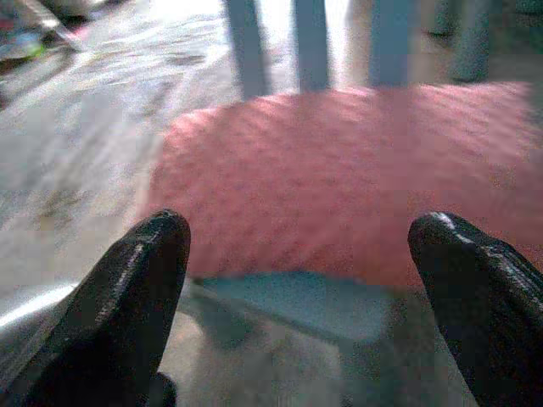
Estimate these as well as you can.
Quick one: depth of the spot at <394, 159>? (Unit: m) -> 0.303 metres
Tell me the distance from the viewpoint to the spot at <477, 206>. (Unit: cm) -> 27.0 centimetres
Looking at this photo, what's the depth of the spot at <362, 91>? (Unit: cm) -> 39.0 centimetres
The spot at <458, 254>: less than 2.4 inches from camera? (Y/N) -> N
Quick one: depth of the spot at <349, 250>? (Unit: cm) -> 28.1 centimetres
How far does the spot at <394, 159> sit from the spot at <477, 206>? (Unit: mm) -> 74 millimetres
